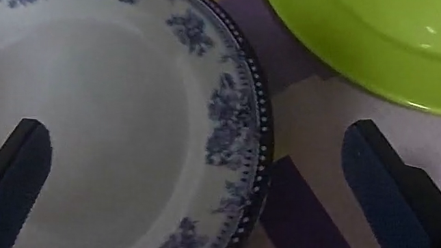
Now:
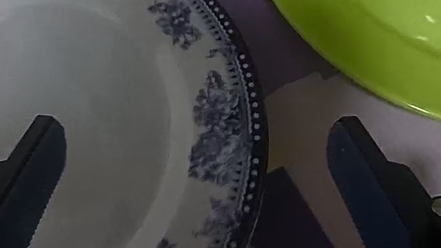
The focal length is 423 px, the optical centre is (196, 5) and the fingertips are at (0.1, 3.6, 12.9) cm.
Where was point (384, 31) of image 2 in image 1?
[380, 38]
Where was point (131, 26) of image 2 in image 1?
[152, 37]
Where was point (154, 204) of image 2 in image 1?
[176, 188]
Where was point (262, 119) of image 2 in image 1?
[269, 114]
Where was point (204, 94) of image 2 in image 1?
[218, 93]
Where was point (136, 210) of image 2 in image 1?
[160, 193]
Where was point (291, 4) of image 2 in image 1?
[294, 16]
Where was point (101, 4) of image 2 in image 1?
[124, 18]
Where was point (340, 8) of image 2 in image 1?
[340, 19]
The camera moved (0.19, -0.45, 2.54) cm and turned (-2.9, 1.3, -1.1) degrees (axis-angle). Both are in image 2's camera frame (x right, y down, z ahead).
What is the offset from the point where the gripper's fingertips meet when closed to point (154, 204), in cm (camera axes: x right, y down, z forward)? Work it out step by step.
In image 1: (176, 188)
Lens distortion: large, but it has little effect on this depth
Corrected for the turn = (176, 188) rotated by (2.9, -1.3, 1.1) degrees = (164, 163)
Shift in y = 163 - 204 = -41 px
Pixels from centre = 163 - 5 = 158 px
Depth = (focal length × move down - pixels from centre × move ahead) / shift = (423 × (-0.45) - 158 × 2.54) / (-41) = (-190.35 - 401.32) / (-41) = -591.67 / (-41) = 14.4 cm
Right of the camera ≈ -1.6 cm
Down from the camera ≈ 7.4 cm
Offset = (right, down, depth) - fingertips = (-1.6, 7.4, 14.4) - (0.1, 3.6, 12.9) = (-1.7, 3.8, 1.5) cm
Would the fingertips close on that exact spot? no
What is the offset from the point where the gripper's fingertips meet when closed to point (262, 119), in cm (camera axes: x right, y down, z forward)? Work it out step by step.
In image 1: (269, 114)
Lens distortion: small
Corrected for the turn = (269, 114) rotated by (2.9, -1.3, 1.1) degrees = (256, 92)
Shift in y = 92 - 119 = -27 px
Pixels from centre = 92 - 5 = 87 px
Depth = (focal length × move down - pixels from centre × move ahead) / shift = (423 × (-0.45) - 87 × 2.54) / (-27) = (-190.35 - 220.98) / (-27) = -411.33 / (-27) = 15.2 cm
Right of the camera ≈ 2.5 cm
Down from the camera ≈ 4.3 cm
Offset = (right, down, depth) - fingertips = (2.5, 4.3, 15.2) - (0.1, 3.6, 12.9) = (2.4, 0.7, 2.3) cm
Would the fingertips close on that exact spot? no
